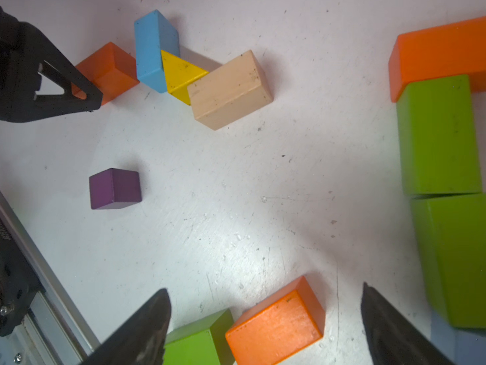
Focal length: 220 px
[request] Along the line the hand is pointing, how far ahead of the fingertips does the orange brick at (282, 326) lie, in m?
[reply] 0.023m
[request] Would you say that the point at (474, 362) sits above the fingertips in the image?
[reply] no
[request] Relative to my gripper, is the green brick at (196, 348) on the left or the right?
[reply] left
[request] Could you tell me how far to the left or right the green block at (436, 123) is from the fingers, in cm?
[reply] right 9.5cm
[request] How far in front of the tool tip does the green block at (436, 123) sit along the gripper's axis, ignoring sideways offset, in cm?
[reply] 6.4cm
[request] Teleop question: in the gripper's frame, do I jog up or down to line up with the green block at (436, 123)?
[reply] up
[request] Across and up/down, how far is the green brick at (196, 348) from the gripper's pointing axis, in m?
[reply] left 0.052m, then down 0.085m
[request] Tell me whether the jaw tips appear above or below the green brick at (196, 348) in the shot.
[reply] above
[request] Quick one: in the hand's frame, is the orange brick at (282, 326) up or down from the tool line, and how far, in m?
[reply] down 0.055m
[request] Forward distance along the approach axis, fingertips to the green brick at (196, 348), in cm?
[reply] 2.6cm
